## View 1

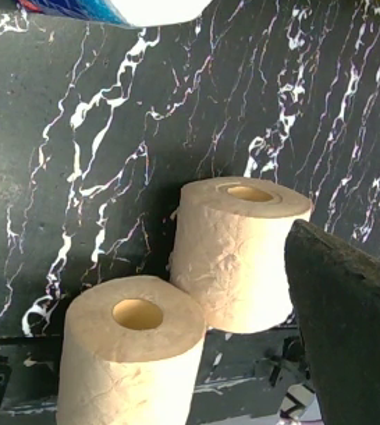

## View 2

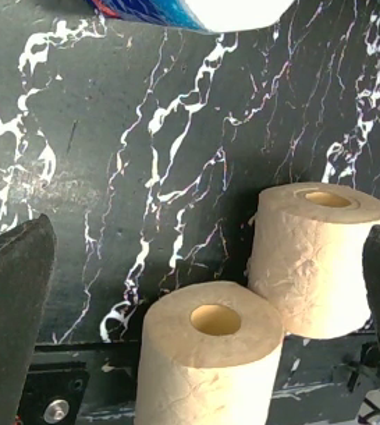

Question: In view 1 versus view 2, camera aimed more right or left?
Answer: right

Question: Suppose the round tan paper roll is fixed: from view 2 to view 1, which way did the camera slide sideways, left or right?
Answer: right

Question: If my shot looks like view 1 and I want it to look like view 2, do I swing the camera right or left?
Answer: left

